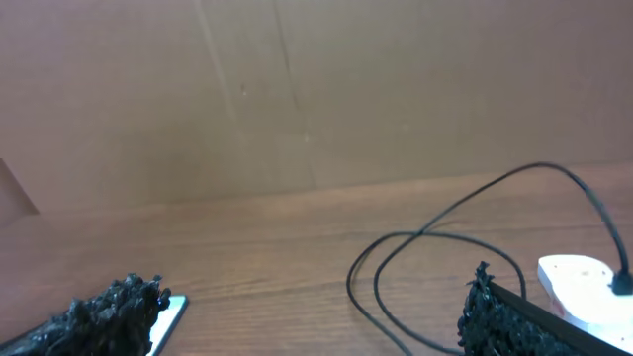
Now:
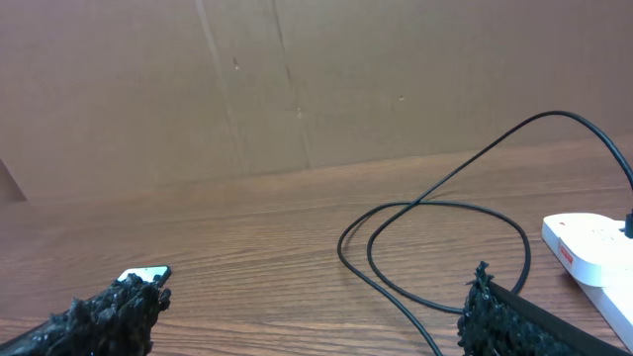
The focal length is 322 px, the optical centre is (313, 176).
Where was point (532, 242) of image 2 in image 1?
[528, 282]
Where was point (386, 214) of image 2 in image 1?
[391, 244]
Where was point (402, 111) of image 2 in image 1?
[405, 137]
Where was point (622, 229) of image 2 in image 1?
[610, 285]
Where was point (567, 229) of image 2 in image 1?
[560, 275]
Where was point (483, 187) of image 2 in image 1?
[483, 218]
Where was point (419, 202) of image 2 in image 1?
[423, 232]
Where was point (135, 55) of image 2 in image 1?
[144, 80]
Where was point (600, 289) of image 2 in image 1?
hidden
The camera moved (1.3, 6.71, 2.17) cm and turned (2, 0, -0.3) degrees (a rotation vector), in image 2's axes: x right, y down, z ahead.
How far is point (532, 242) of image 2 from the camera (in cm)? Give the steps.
In image 1: (528, 282)
Lens distortion: small
Without the rotation = (528, 282) rotated by (-2, 0, 0.3) degrees = (530, 296)
Disparity in y = 296 - 242 = 54 px
Pixels from centre = 296 - 176 = 120 px
Depth = (focal length × move down - pixels from centre × move ahead) / disparity = (322 × 6.71 - 120 × 2.17) / 54 = (2160.62 - 260.4) / 54 = 1900.22 / 54 = 35.2 cm
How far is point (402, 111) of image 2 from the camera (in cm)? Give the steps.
In image 1: (405, 137)
Lens distortion: small
Without the rotation = (405, 137) rotated by (-2, 0, 0.3) degrees = (405, 149)
Disparity in y = 149 - 111 = 38 px
Pixels from centre = 149 - 176 = -27 px
Depth = (focal length × move down - pixels from centre × move ahead) / disparity = (322 × 6.71 - (-27) × 2.17) / 38 = (2160.62 - (-58.59)) / 38 = 2219.21 / 38 = 58.4 cm
